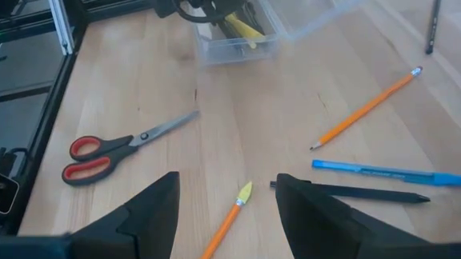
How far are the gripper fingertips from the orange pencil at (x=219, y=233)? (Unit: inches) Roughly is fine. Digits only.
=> 7
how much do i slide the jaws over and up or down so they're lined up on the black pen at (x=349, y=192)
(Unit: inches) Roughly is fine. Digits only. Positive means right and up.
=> (5, -3)
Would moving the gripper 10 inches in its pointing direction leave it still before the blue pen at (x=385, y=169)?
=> No
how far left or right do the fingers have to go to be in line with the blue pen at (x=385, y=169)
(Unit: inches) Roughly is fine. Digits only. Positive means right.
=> 7
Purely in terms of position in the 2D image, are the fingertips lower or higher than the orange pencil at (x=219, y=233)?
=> Higher
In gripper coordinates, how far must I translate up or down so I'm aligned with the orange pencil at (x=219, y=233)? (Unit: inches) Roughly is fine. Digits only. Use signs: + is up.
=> -5
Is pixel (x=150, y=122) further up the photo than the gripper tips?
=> Yes
